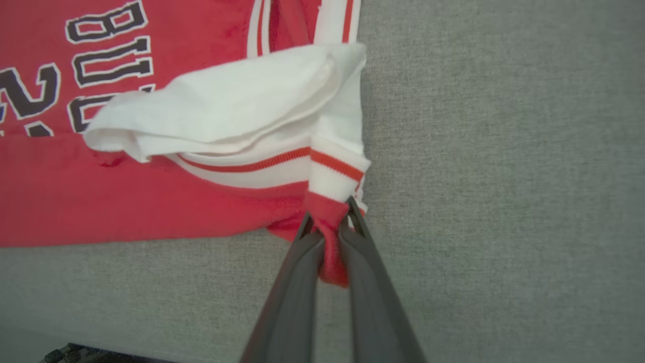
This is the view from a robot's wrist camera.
Point [509, 256] from point [526, 298], distance (millimetres)? A rough figure will do.
Answer: ~20 mm.
How far from the camera would you say point [478, 174] is (millimetres)? A rough figure will do.
Answer: ~114 mm.
Measure the straight-line distance from point [99, 153] to point [374, 185]. (in millimetres) A rough figure will do.
Answer: ~154 mm.
What is the distance between point [478, 174] and point [147, 347], measured point to point (millimetres)? A rough figure will do.
Answer: ~198 mm.
Along the camera's optical axis, how much farther is point [99, 153] than point [509, 256] (millimetres)? A rough figure will do.
Answer: ~27 mm.
What distance is point [526, 298] from the camera at (millimetres)? A rough figure will do.
Answer: ~107 mm.
Let me know the depth of point [374, 185]. (in millimetres) A rough figure will do.
Answer: ~122 mm.
